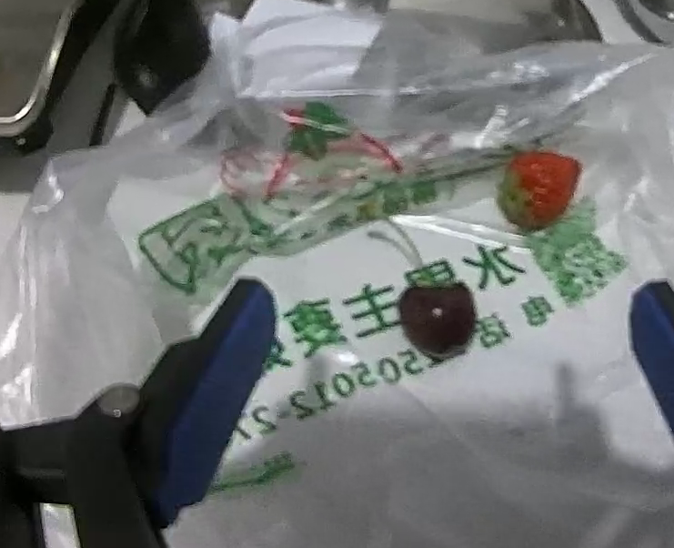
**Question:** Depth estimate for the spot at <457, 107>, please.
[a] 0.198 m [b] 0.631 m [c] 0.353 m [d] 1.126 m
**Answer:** a

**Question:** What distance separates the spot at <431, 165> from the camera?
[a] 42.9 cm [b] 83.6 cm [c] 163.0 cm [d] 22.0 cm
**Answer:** d

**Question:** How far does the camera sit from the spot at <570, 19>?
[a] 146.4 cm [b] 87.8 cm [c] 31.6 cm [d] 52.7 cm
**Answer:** c

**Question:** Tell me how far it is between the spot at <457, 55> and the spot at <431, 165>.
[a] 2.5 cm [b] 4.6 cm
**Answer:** b

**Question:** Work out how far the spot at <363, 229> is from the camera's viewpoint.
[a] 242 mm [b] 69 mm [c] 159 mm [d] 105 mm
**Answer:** a

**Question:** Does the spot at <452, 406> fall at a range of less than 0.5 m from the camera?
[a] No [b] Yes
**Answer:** b

